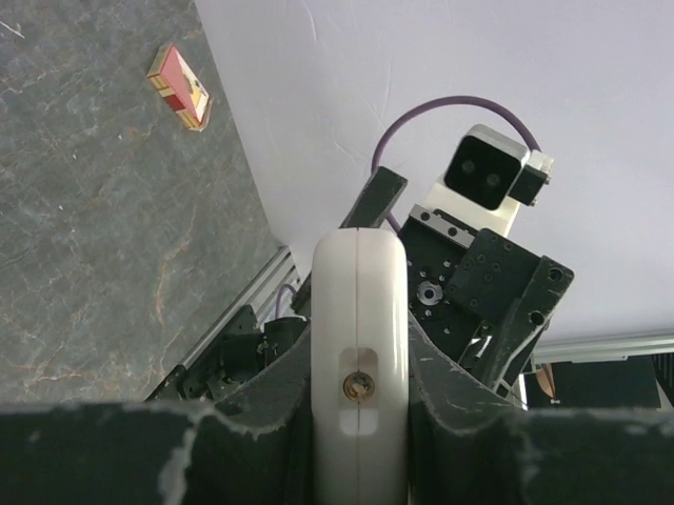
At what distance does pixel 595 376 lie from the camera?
3.178ft

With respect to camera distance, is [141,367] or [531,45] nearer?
[141,367]

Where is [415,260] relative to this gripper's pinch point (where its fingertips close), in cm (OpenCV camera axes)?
(4.2, -1.4, 14.0)

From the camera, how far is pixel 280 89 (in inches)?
30.70

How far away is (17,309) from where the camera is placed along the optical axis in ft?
1.283

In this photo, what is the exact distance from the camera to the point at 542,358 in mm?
877

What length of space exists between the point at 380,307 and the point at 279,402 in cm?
2.7

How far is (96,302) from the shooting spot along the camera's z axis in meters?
0.466

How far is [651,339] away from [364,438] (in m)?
0.935

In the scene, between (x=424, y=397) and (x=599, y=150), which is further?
(x=599, y=150)

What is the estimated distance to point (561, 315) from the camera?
83.3 cm

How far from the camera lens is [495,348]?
0.216 metres

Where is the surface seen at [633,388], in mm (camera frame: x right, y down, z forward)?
(643, 296, 934)

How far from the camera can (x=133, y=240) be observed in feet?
1.722

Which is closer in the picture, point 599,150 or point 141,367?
point 141,367

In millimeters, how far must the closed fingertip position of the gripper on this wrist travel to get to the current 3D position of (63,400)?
382

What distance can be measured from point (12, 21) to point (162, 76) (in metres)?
0.179

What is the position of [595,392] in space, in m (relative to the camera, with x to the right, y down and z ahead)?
(0.573, 0.312, 0.963)

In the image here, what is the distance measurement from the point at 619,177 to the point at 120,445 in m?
0.832

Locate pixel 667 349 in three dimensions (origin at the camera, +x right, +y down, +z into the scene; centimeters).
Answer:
(60.9, 18.0, 79.0)

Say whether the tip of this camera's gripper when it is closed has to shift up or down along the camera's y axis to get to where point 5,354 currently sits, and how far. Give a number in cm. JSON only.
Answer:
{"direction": "down", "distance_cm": 6.2}

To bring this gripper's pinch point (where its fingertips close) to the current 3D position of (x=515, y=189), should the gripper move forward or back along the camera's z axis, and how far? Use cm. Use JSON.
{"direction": "forward", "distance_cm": 13.0}

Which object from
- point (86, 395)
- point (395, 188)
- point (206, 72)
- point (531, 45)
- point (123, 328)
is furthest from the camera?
point (206, 72)

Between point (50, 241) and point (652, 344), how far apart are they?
93.4 centimetres

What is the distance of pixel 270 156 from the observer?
0.831m

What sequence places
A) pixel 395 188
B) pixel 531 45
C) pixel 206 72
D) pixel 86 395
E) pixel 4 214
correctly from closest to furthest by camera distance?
pixel 395 188, pixel 4 214, pixel 86 395, pixel 531 45, pixel 206 72

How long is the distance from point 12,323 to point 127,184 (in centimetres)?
20.0
